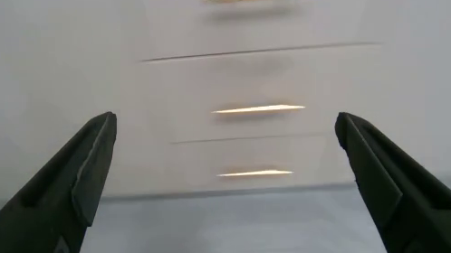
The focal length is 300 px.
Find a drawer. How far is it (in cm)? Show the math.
Pixel: (198, 27)
Edges: (145, 11), (377, 11)
Size in pixels = 377 - 145 = 232 px
True size ~ 38.1 cm
Distance from the camera = focal length * true size / size in pixels = 300 * 38.1 / 232 = 49.3 cm
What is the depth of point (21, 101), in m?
0.601
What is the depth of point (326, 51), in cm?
54.4
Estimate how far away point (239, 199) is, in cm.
88.9
